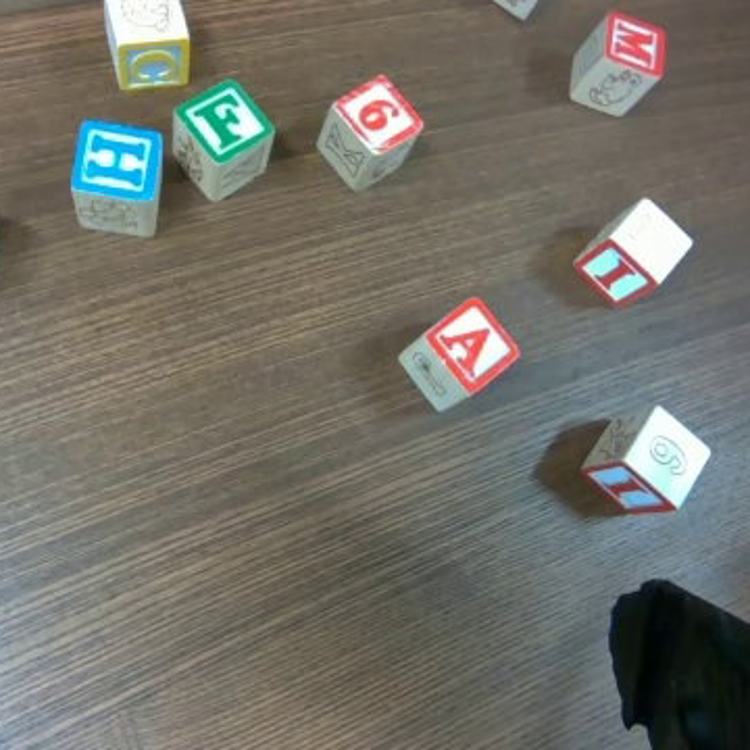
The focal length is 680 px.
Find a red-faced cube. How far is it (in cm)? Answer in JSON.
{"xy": [371, 126], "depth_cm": 27.2}
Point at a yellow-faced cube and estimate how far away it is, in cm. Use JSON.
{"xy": [159, 65], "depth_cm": 27.8}
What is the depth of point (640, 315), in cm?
31.1
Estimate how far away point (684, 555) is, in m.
0.28
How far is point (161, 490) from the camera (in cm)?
24.9
